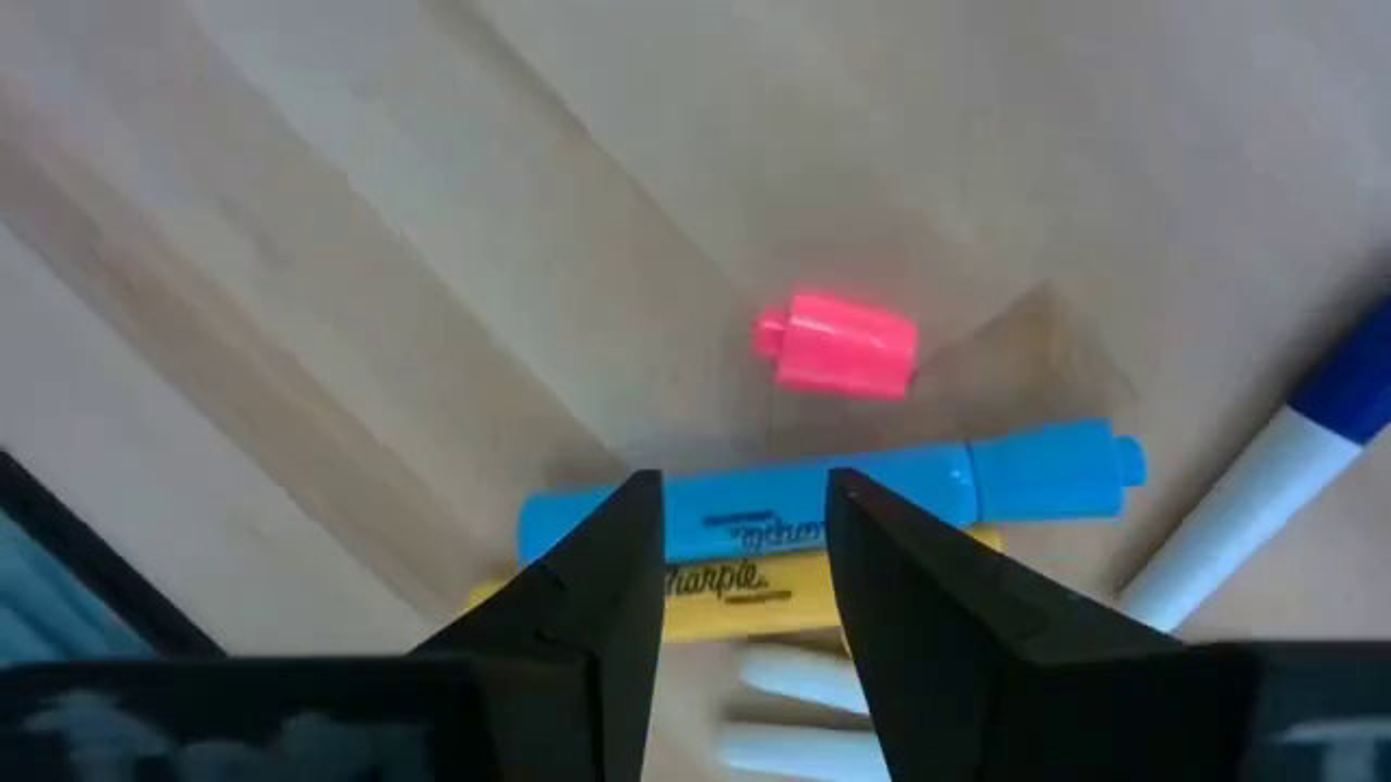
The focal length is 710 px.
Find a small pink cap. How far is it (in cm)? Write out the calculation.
Position in the image: (837, 344)
Edges: (755, 334), (917, 357)
Span in pixels = sqrt((917 - 755)^2 + (357 - 334)^2) = 164 px
Physical span: about 3.1 cm
Depth = focal length * physical span / span in pixels = 710 * 3.1 / 164 = 13.4 cm
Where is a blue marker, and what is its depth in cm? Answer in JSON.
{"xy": [1055, 470], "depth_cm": 12.6}
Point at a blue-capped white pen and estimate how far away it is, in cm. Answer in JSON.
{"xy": [1331, 420], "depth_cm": 12.0}
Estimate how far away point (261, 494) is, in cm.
18.5
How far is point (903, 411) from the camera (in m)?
0.141
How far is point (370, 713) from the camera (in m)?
0.036
